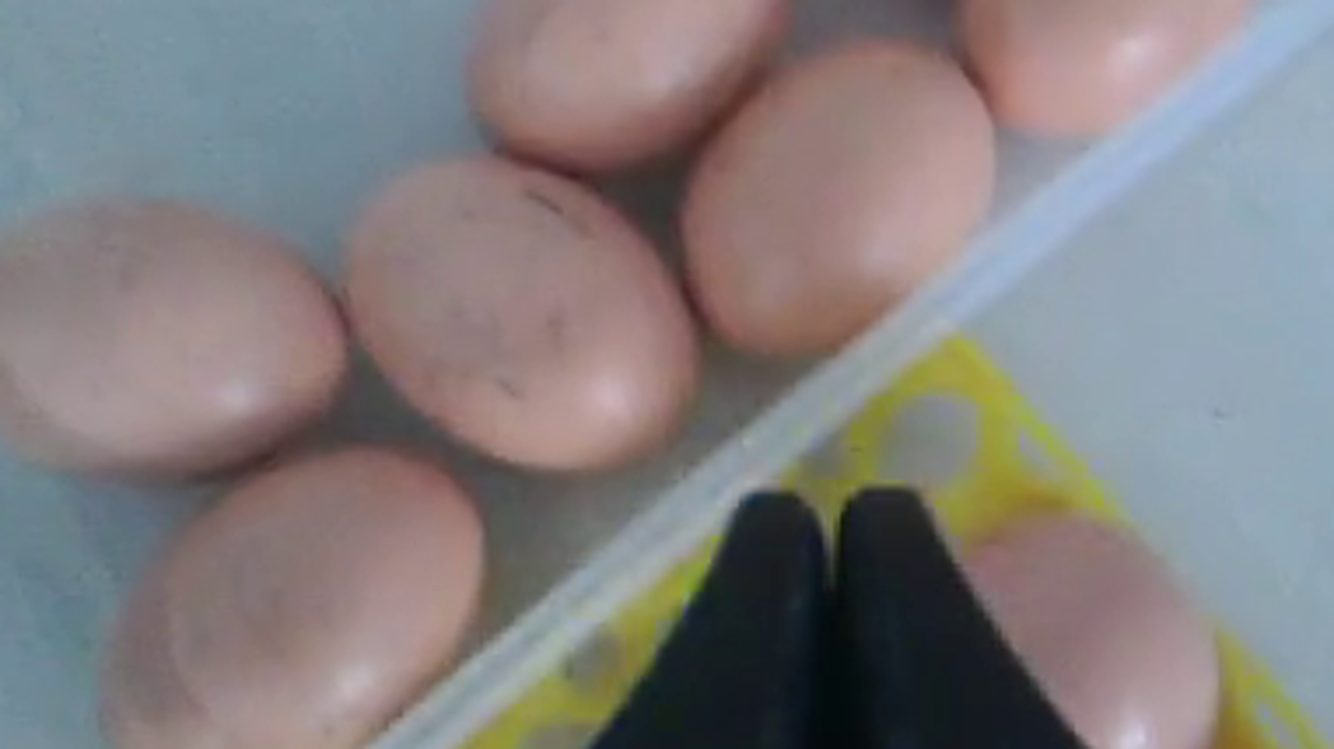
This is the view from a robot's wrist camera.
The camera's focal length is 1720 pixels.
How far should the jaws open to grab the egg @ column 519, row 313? about 4.1 centimetres
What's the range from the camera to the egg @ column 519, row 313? about 25.6 centimetres
